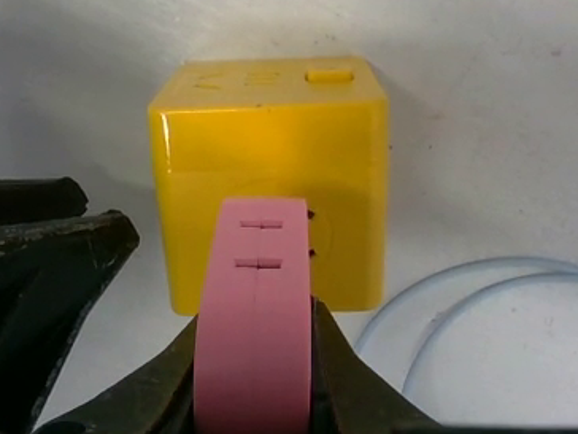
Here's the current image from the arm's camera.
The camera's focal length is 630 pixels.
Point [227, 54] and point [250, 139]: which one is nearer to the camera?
Point [250, 139].

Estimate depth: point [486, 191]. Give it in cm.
About 21.9 cm.

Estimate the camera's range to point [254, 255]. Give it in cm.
About 10.3 cm.

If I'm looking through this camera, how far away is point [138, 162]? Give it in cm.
About 21.5 cm.

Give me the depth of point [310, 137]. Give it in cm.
About 15.0 cm.

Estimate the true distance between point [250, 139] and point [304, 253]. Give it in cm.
About 5.3 cm.

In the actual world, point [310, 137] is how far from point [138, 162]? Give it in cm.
About 8.6 cm.

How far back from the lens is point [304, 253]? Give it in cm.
About 10.4 cm.

